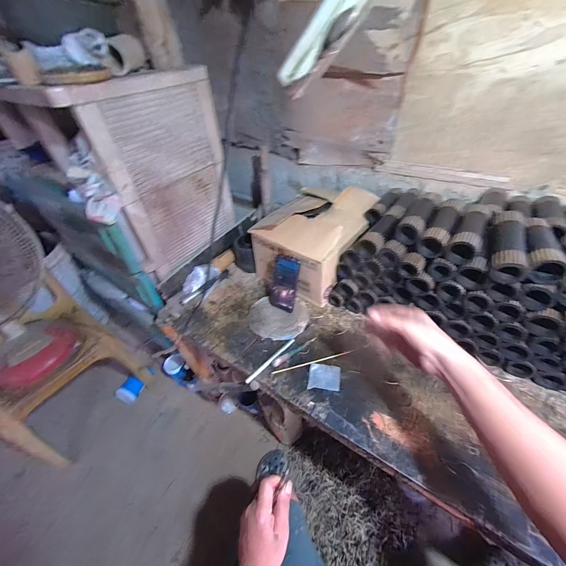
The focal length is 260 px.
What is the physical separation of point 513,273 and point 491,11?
1.840 feet

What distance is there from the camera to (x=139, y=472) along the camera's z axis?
987 mm

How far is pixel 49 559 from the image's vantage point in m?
0.829

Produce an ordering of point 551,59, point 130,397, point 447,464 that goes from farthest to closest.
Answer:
point 130,397 > point 551,59 > point 447,464

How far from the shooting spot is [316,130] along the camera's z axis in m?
0.895

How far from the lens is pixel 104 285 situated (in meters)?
1.137

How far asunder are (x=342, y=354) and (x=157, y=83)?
0.777 metres

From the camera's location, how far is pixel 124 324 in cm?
150.0

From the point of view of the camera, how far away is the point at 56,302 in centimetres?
105.7

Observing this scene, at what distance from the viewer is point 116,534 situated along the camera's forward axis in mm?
868

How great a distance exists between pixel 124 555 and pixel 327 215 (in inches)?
47.96

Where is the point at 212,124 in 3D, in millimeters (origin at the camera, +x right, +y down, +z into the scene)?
(-213, -475, 787)

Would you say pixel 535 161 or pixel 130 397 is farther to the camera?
pixel 130 397

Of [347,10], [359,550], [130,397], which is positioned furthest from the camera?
[130,397]

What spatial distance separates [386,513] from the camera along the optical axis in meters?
0.802

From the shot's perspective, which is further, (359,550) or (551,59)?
(359,550)

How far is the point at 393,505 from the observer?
2.683 ft

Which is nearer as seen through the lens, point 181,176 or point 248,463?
point 181,176

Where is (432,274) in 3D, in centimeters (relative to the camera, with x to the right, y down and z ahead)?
(32.9, -1.9, 57.8)

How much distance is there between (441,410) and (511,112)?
729 mm

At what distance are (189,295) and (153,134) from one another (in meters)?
0.454

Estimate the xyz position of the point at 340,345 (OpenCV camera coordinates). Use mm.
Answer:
(151, 164, 687)

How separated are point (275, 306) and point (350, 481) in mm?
640
